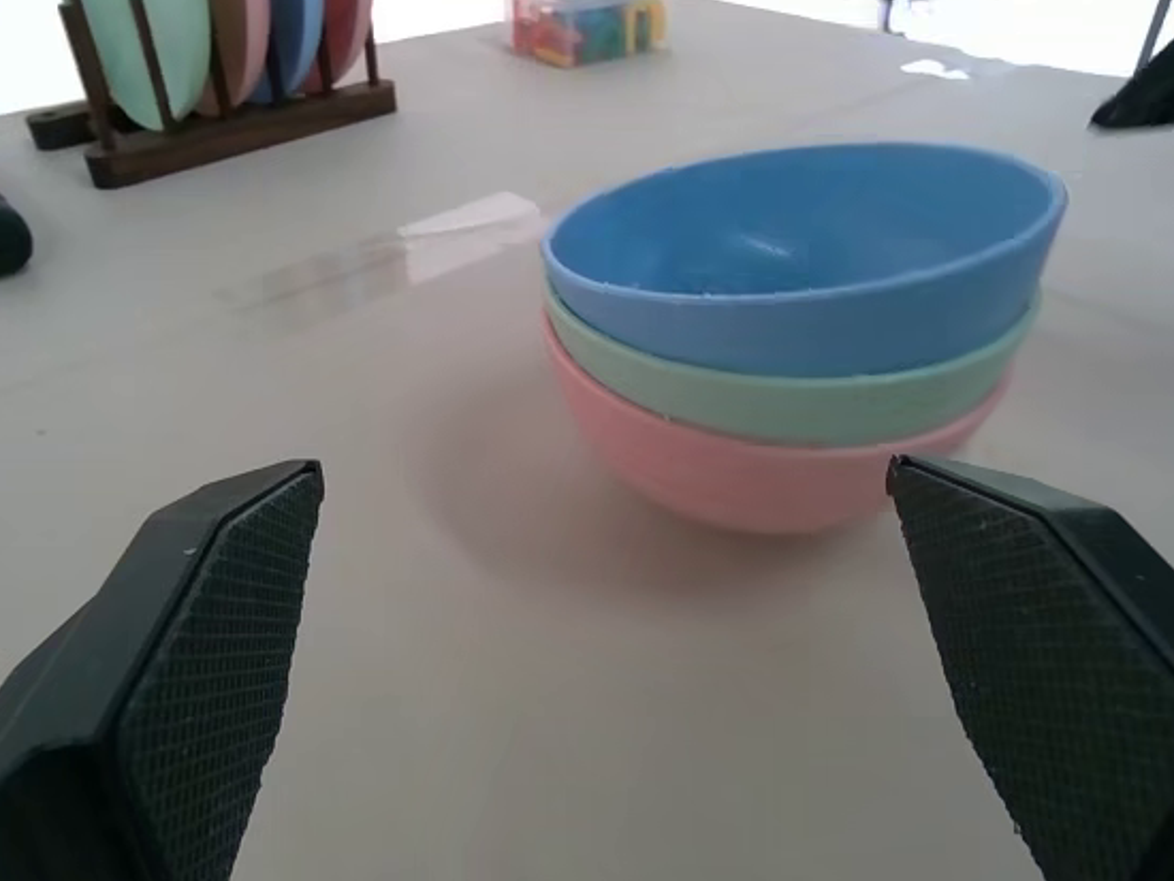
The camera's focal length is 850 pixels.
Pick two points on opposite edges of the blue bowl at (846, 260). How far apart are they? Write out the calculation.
True span ≈ 12.2 cm
Opposite edges: (550, 274), (1047, 251)
Span in pixels = √((1047 - 550)² + (274 - 251)²) = 498 px
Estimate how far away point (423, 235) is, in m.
0.446
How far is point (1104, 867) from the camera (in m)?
0.065
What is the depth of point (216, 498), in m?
0.084
